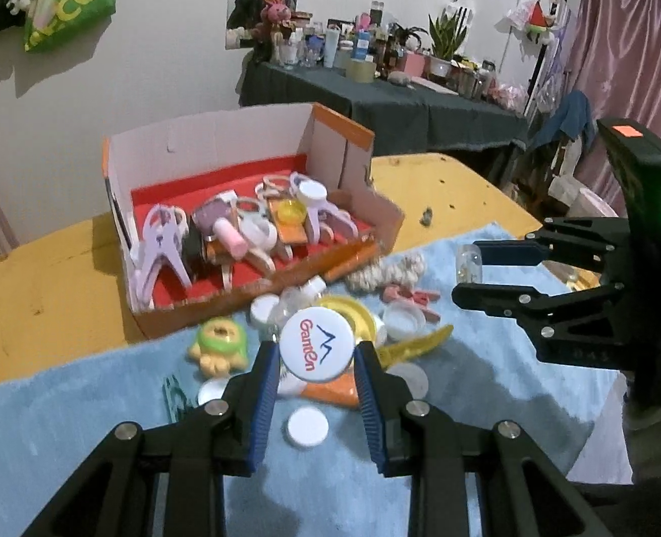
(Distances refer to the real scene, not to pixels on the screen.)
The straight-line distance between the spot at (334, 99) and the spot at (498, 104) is 95.4cm.
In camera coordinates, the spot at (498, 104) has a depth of 114.3cm.
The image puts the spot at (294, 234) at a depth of 30.3cm.
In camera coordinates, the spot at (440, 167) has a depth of 57.2cm.
